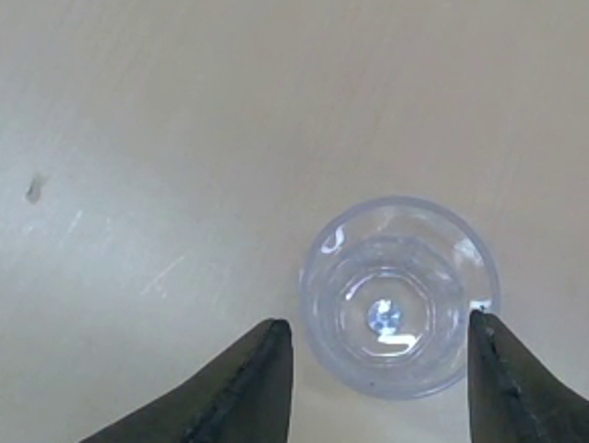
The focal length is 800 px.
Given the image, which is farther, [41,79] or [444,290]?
[41,79]

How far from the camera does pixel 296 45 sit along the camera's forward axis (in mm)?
342

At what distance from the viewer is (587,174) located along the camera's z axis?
1.064 ft

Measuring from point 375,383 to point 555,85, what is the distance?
148 millimetres

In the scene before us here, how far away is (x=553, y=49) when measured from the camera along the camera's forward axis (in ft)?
1.107

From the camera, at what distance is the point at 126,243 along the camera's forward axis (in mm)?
326

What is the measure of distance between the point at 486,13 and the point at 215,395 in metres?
0.280

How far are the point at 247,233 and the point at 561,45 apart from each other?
0.517 feet

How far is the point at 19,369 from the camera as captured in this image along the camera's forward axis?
317 mm

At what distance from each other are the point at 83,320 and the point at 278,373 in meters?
0.197

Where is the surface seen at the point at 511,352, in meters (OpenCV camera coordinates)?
(0.032, 0.020, 0.116)

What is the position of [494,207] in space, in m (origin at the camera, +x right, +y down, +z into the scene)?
(0.083, -0.006, 0.323)

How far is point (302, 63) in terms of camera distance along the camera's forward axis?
34.0 cm

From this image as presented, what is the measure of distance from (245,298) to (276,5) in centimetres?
12.6

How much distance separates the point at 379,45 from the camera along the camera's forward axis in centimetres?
34.1

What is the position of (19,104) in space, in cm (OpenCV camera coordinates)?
(-10.9, -4.7, 34.1)

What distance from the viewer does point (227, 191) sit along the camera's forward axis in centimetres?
32.9

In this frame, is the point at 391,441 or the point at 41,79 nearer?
the point at 391,441

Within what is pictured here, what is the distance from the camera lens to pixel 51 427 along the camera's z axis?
0.312 meters

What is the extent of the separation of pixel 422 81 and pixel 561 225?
3.32 inches
